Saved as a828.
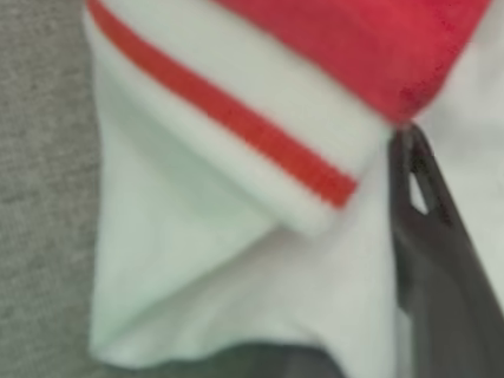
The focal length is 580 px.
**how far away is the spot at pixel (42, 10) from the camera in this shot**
10.0 centimetres

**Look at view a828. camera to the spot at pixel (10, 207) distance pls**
9.1 centimetres

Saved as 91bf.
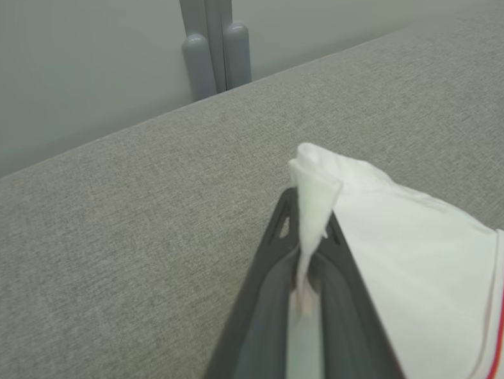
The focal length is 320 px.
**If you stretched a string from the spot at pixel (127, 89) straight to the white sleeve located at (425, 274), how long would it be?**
46.2 centimetres

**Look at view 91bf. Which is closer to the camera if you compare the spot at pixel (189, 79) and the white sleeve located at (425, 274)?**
The white sleeve located at (425, 274)

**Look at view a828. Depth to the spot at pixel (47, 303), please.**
8.8 centimetres

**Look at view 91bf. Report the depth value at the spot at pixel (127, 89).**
47.1 centimetres

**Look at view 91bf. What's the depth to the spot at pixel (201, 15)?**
43.9 centimetres

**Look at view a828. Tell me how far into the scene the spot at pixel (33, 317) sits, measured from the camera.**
8.8 centimetres

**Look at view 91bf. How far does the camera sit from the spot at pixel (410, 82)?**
23.1 centimetres

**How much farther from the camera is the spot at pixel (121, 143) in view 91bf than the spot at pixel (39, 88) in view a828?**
10.7 centimetres

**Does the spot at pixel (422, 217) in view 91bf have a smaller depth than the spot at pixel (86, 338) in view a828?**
No

